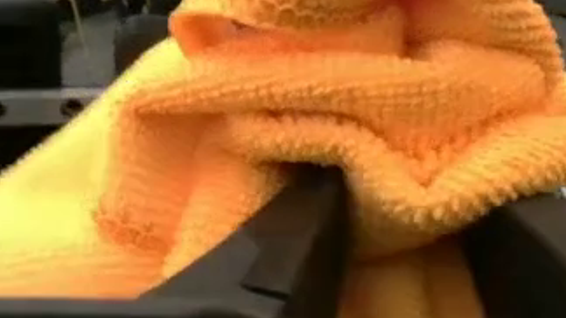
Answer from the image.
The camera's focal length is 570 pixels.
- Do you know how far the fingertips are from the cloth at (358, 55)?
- 3.2cm
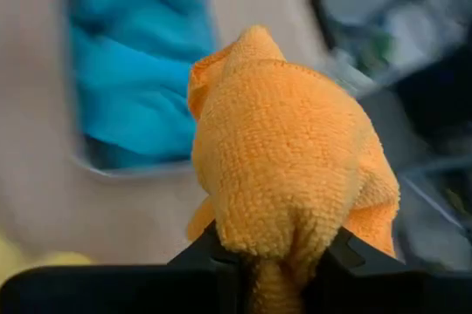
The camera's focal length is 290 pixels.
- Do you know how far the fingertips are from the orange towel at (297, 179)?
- 4.0cm
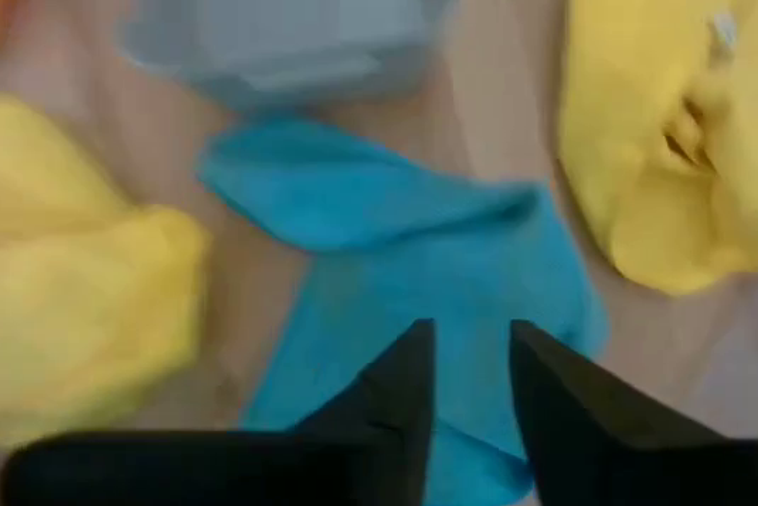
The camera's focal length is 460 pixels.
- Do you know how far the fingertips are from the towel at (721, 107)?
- 18.9cm
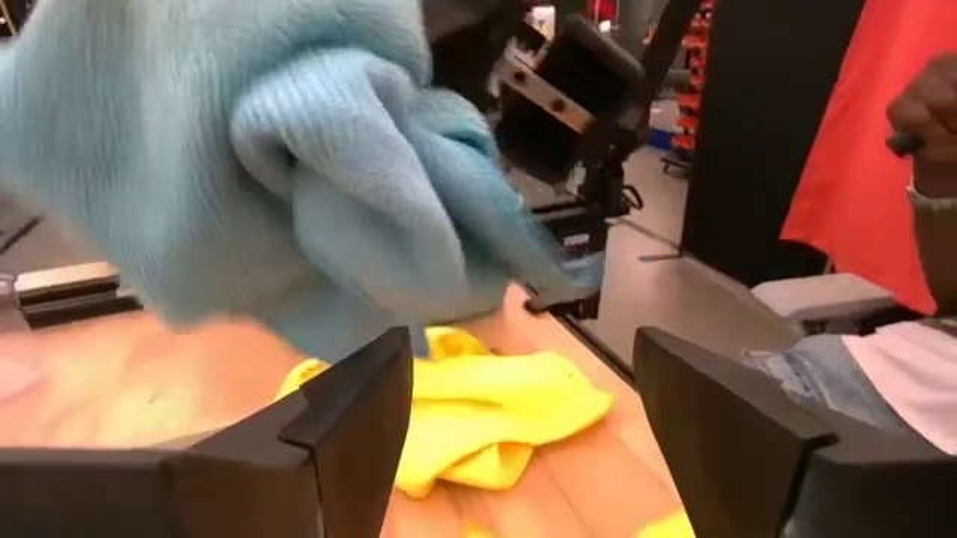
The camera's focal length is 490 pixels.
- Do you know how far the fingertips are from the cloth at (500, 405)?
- 27.3cm
